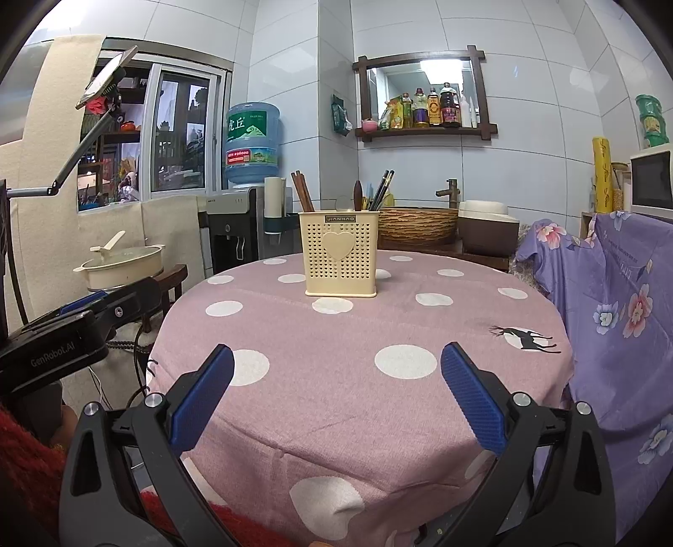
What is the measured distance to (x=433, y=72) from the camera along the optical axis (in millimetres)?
1039

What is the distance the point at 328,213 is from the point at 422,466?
38.8cm

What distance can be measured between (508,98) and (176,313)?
5.260ft

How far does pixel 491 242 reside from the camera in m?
0.751

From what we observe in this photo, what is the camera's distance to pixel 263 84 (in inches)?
44.18

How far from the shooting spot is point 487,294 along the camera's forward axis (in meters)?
0.453

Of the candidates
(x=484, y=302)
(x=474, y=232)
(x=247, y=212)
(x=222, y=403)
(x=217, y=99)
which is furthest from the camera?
(x=217, y=99)

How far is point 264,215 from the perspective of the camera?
40.80 inches

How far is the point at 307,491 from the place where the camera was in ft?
0.470

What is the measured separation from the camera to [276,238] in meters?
1.070

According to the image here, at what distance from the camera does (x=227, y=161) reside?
1028 millimetres

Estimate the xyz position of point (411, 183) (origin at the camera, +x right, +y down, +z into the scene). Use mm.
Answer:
(396, -475, 1294)

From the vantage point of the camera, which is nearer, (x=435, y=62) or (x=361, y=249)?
(x=361, y=249)

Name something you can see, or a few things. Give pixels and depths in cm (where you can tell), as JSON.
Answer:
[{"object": "cream perforated utensil holder", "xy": [341, 259], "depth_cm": 45.8}, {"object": "purple flowered cloth", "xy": [618, 295]}, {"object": "cream pot", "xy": [124, 263], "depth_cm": 50.7}]

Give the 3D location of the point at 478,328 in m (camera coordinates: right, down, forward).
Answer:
(0.205, 0.082, 0.331)

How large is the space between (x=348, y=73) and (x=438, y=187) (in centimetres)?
85.5

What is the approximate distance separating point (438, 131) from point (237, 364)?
51.60 inches

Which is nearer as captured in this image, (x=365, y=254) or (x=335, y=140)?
(x=365, y=254)
